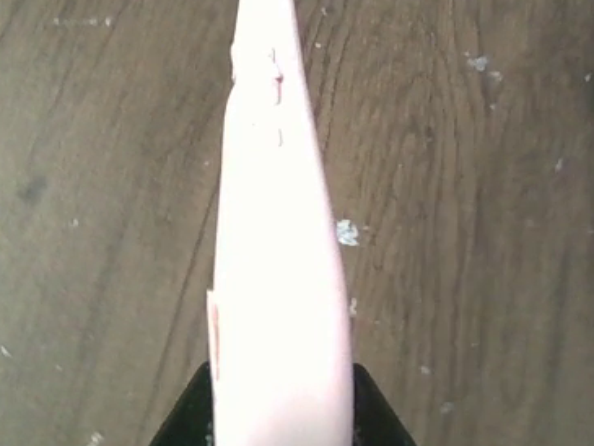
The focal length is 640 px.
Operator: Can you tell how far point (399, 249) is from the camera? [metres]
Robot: The depth is 0.377 m.
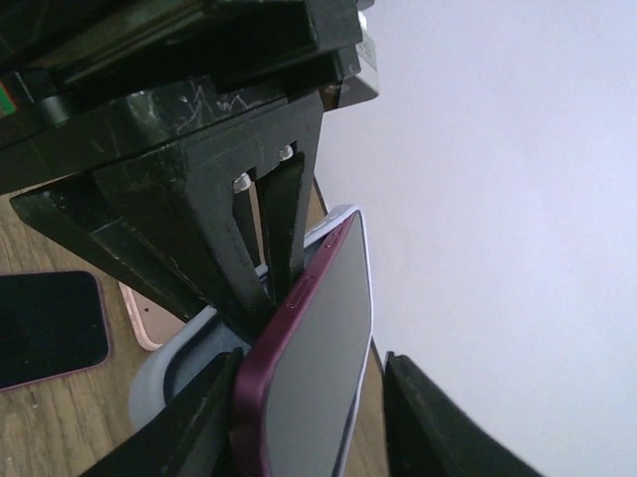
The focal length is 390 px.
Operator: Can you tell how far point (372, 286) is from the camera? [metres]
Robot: The depth is 0.597 m.
